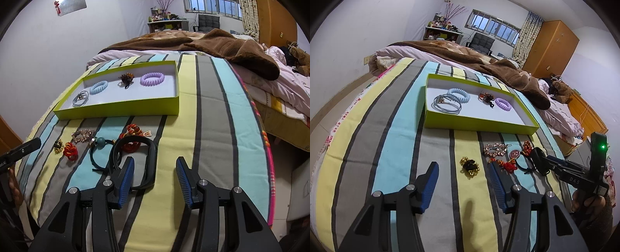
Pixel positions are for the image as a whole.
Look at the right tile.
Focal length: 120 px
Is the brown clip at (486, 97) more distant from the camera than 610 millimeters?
No.
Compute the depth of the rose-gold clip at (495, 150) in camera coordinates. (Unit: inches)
8.0 inches.
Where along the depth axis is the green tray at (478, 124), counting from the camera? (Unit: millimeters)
202 millimeters.
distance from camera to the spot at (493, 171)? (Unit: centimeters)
10.0 centimeters.
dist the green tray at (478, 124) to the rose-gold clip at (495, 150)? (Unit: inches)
2.1 inches.
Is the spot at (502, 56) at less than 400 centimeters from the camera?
Yes.
